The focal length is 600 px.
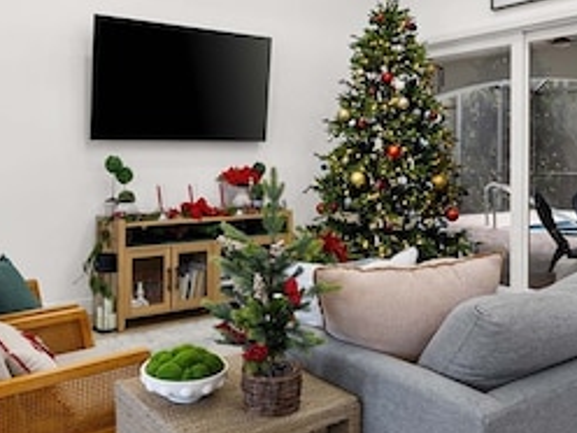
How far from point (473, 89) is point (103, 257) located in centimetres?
337

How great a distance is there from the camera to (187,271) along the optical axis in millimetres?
4296

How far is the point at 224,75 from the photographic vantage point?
461cm

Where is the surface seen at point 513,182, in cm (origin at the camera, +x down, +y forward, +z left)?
(-31, 506, -178)

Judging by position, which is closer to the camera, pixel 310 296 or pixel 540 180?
pixel 310 296

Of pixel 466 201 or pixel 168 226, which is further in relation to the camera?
pixel 466 201

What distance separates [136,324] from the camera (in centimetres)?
414

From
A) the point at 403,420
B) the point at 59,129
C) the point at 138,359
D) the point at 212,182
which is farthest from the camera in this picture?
the point at 212,182

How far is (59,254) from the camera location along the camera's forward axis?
4041 mm

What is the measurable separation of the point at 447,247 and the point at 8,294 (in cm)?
312

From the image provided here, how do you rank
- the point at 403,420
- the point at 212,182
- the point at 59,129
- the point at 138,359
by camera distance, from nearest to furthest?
the point at 403,420 < the point at 138,359 < the point at 59,129 < the point at 212,182

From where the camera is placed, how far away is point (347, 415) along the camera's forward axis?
1.59 meters

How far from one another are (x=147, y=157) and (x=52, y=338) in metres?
2.13

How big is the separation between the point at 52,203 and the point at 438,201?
2.73m

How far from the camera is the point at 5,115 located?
3746mm

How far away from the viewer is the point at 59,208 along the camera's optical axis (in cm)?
402

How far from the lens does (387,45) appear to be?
14.6ft

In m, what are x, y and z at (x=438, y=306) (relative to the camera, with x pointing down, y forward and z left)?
(0.23, 1.68, -0.39)

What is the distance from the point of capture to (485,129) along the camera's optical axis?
524 centimetres

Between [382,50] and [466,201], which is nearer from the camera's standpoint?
[382,50]

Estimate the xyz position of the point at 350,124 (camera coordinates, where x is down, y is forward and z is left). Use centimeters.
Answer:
(-71, 449, -43)

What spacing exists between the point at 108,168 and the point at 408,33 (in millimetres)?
2418

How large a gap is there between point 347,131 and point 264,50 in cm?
101
